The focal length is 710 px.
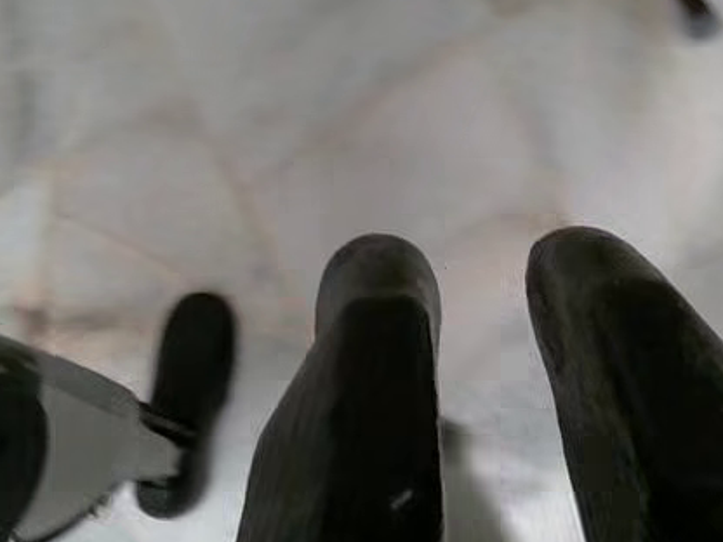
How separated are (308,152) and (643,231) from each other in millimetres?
312

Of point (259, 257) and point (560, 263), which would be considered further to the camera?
point (259, 257)

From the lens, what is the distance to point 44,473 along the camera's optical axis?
0.331 metres

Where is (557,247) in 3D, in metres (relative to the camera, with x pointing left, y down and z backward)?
(-0.027, -0.003, -0.094)

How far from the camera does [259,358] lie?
63.5cm

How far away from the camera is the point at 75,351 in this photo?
0.644 metres

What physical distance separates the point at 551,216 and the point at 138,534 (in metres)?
0.459

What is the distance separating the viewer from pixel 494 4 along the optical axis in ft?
2.078

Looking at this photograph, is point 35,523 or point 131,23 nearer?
point 35,523

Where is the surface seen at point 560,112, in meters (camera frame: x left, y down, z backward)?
(-0.182, -0.145, -0.624)

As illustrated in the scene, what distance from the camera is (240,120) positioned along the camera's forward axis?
0.644 metres

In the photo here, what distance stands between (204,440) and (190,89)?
0.316 metres

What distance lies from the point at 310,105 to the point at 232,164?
90 mm

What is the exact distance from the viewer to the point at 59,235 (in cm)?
65.4

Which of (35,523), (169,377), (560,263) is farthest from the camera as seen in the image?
(169,377)

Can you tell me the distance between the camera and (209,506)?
0.625 m

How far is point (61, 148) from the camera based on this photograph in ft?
2.154
